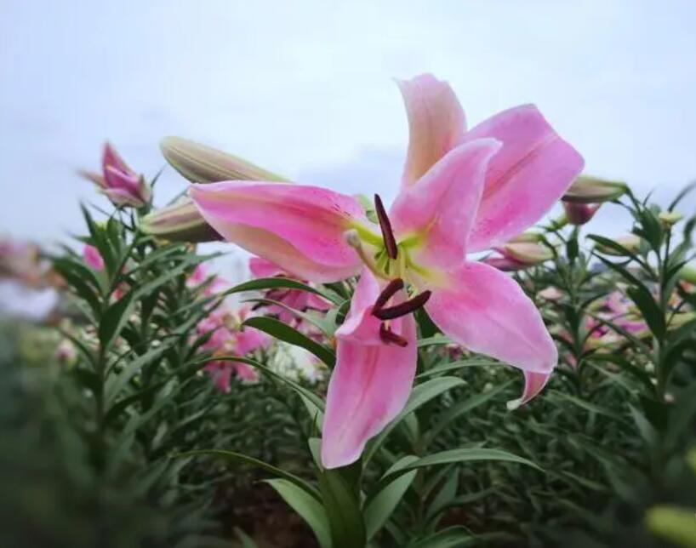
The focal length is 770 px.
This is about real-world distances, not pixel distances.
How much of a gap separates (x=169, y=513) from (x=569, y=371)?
819mm

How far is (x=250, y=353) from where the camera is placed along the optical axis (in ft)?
5.04

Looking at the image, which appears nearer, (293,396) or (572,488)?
(572,488)

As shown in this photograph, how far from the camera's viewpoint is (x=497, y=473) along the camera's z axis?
1.11 meters

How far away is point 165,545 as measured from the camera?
0.83 feet

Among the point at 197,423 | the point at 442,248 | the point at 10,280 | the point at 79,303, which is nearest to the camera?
the point at 10,280

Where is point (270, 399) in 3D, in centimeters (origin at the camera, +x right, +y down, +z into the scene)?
(-14, 23, 142)

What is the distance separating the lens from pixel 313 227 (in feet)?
1.37

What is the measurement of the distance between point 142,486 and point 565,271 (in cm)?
88

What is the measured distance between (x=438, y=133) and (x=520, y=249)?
0.47m

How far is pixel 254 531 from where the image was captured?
1175 mm

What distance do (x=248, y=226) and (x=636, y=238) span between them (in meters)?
0.66

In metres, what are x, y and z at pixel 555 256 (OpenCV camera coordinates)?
(0.27, -0.02, 1.01)

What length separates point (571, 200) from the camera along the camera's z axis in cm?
62

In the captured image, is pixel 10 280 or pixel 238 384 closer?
pixel 10 280

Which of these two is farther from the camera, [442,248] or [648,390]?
[648,390]

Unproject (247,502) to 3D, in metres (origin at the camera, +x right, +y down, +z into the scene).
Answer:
(-0.17, 0.39, 1.29)

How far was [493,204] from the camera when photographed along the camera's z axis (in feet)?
1.38

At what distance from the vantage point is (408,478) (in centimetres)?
57

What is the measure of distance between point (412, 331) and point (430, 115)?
0.12 meters

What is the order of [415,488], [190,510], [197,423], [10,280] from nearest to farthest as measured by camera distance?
[10,280]
[190,510]
[415,488]
[197,423]

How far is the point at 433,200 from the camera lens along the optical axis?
399 millimetres

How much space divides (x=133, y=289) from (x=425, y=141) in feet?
1.58
